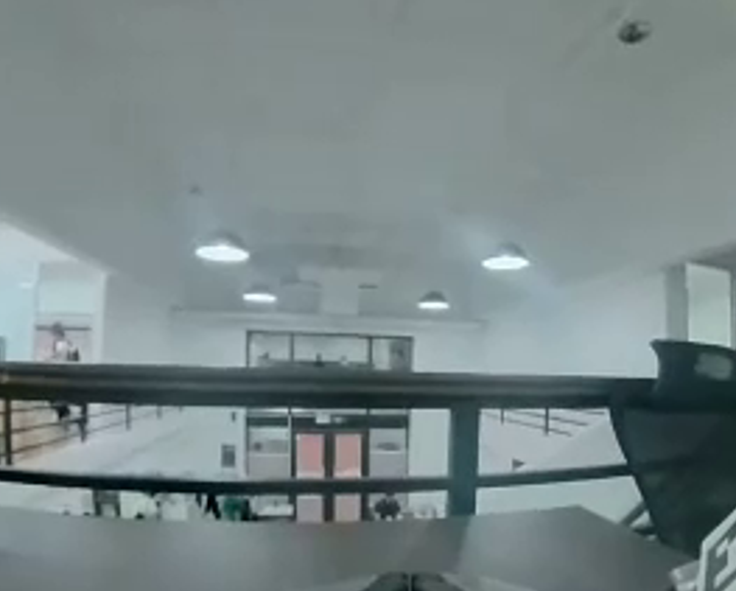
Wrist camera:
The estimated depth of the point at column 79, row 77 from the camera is 317 cm.
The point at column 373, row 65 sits 332 cm from the camera.
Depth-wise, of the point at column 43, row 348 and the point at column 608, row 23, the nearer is the point at column 608, row 23.
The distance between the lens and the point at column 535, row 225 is 532 cm.
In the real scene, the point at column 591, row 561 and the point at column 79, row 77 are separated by 449 cm, point to point.
